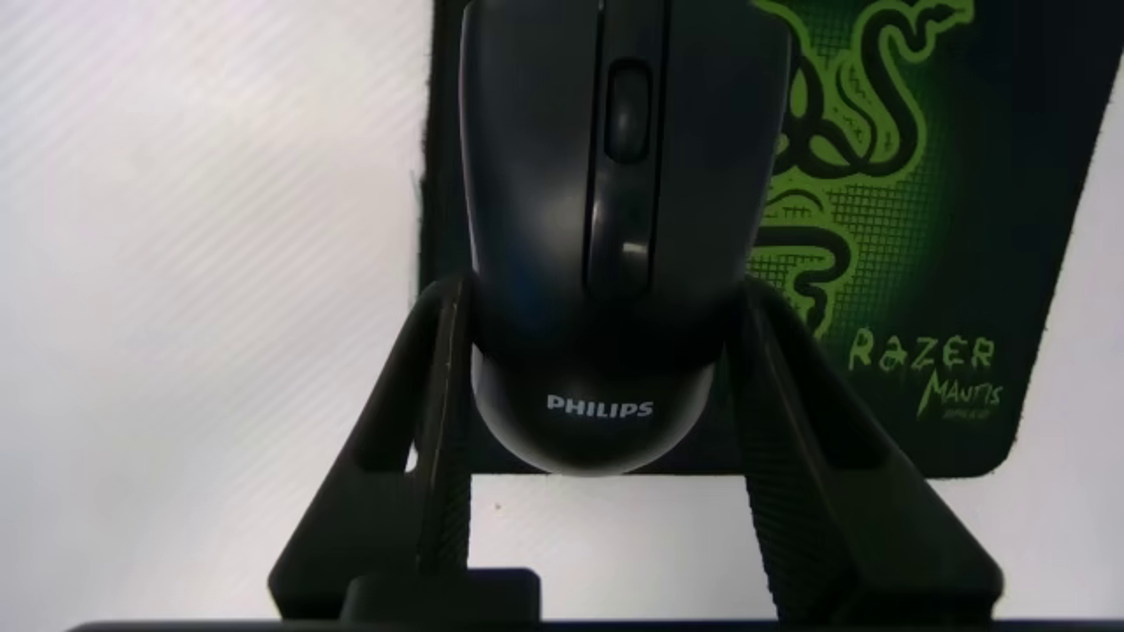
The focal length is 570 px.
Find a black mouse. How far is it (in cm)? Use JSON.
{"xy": [626, 90], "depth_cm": 9.1}
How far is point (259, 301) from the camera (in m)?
0.207
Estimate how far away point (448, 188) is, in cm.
20.7
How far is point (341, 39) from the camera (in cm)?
19.2
